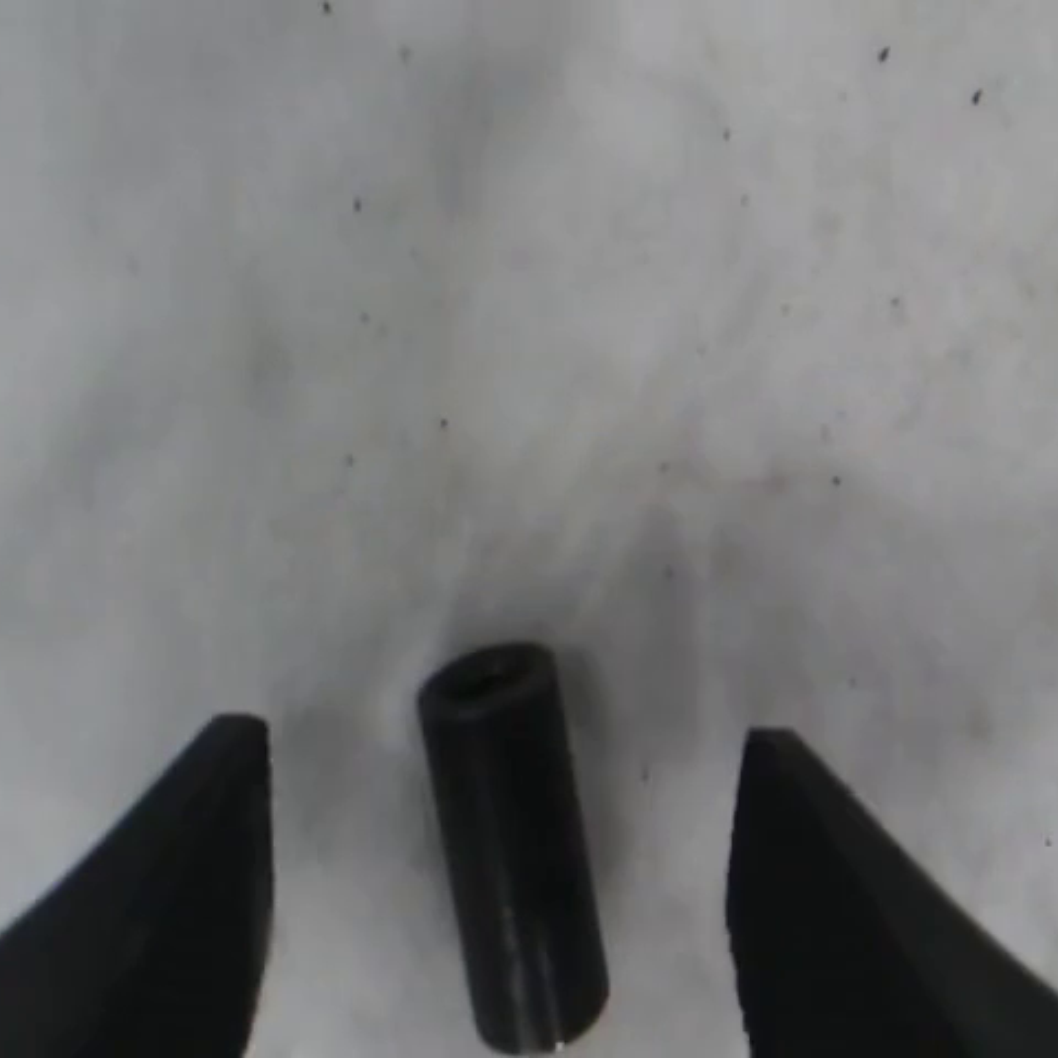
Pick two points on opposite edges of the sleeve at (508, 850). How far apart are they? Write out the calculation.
True span: about 1.9 cm
Edges: (446, 861), (585, 838)
Apparent span = sqrt((585 - 446)^2 + (861 - 838)^2) = 141 px
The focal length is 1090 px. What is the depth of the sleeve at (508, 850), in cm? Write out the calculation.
Depth = focal length * true span / apparent span = 1090 * 1.9 / 141 = 14.7 cm
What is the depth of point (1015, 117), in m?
0.158
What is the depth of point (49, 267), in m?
0.149
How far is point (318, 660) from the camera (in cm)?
16.1
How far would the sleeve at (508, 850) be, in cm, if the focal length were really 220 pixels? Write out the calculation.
Depth = focal length * true span / apparent span = 220 * 1.9 / 141 = 3.0 cm
